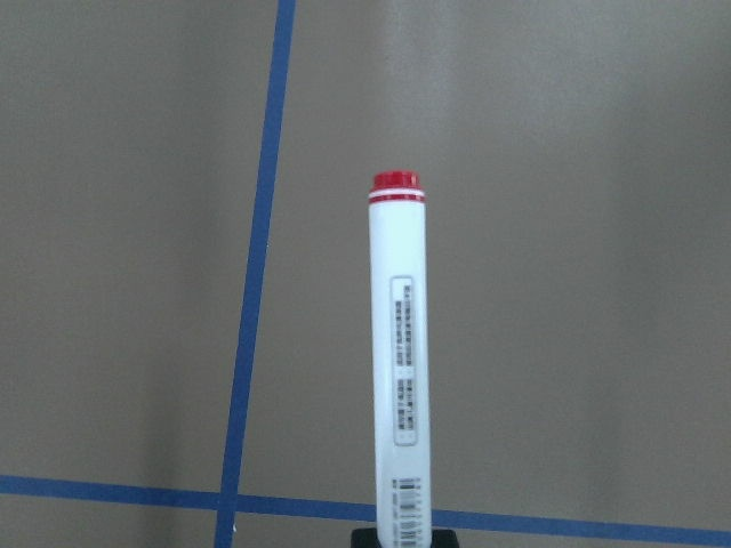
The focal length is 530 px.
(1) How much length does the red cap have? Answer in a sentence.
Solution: The maximum extent of the red cap is roughly 1.2 centimetres.
